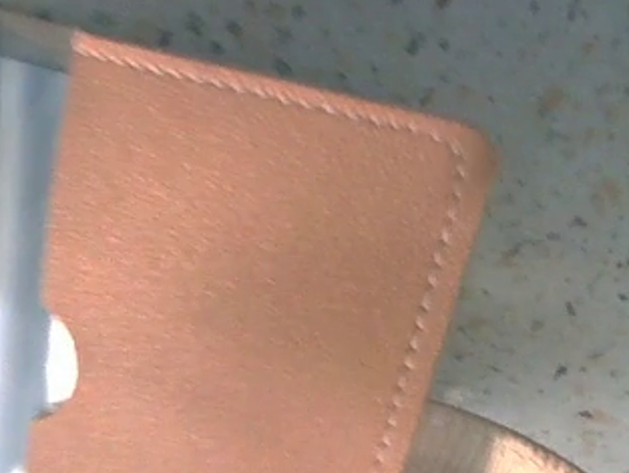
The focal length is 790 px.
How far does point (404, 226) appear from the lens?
97mm

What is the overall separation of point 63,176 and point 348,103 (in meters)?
0.043

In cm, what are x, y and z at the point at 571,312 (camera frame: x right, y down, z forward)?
(4.0, 1.2, 13.2)

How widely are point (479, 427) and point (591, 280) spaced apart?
3.0 cm

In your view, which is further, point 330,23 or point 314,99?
point 330,23

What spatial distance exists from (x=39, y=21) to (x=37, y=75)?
0.011 metres

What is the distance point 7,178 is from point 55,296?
0.76 inches

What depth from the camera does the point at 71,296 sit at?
0.114 m

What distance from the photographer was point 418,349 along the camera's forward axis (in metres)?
0.102

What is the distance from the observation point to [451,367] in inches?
5.32

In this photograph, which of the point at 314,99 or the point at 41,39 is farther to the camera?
the point at 41,39

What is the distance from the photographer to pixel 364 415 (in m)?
0.108

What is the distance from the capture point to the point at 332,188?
98 millimetres

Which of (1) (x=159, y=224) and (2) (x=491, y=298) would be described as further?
(2) (x=491, y=298)

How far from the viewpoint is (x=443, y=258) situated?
97mm

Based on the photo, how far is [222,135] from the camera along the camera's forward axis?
100 millimetres

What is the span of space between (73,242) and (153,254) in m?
0.013

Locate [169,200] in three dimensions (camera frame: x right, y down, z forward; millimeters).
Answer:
(-20, -5, 105)

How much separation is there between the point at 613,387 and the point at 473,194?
59mm

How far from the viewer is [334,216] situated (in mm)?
99

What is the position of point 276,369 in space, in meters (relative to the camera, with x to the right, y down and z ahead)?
(-0.005, 0.018, 0.109)
